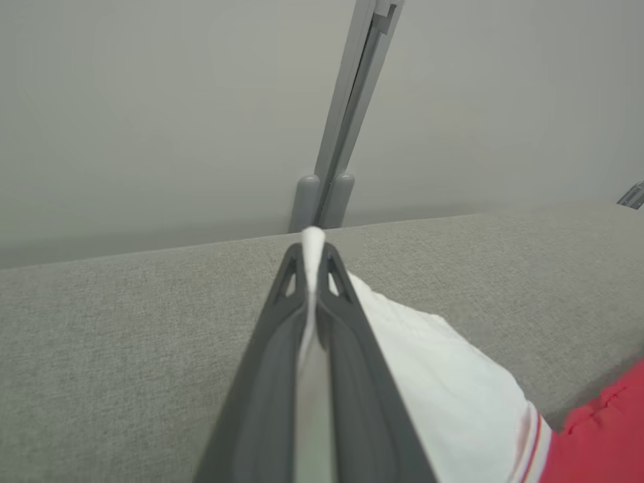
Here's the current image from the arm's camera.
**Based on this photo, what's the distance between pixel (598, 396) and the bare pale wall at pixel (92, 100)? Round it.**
54 cm

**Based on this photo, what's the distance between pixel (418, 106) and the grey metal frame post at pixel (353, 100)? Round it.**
11 cm

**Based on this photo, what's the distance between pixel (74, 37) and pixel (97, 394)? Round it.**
35 cm

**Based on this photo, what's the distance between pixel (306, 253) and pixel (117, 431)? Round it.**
14 cm

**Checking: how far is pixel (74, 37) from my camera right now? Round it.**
32 cm

